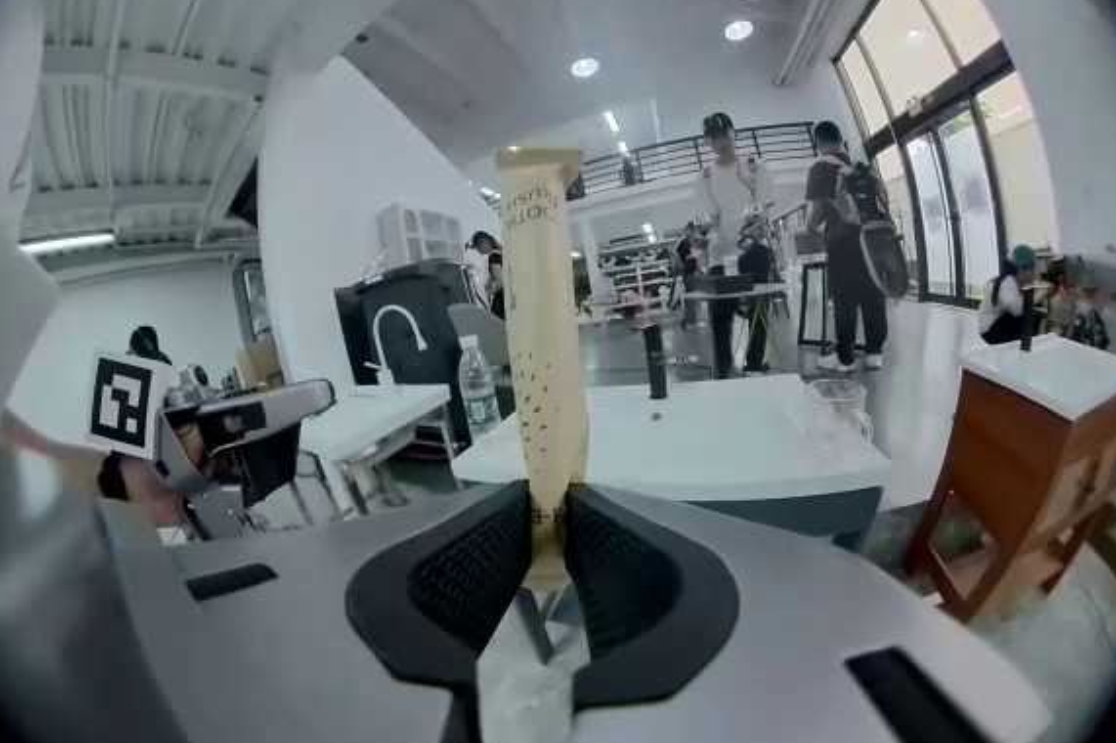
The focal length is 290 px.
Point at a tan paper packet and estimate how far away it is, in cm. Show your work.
Pixel: (540, 360)
Edges: (513, 371), (582, 370)
Apparent size = √((582 - 513)² + (371 - 370)²) = 69 px
Real size ≈ 2.5 cm
Distance = focal length · real size / apparent size = 290 · 2.5 / 69 = 10.5 cm
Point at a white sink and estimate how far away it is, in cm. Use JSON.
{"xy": [745, 433], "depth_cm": 41.3}
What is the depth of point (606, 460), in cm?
43.7
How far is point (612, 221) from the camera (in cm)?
536.8
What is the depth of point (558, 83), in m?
4.220
